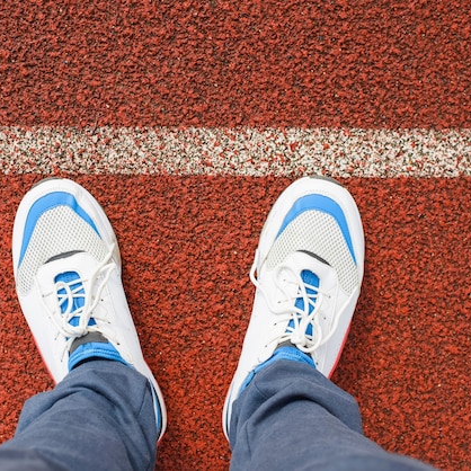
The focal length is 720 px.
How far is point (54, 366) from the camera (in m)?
0.731
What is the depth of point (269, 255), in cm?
73.6
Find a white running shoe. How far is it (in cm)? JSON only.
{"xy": [73, 282], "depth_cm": 74.2}
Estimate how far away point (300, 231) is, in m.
0.738
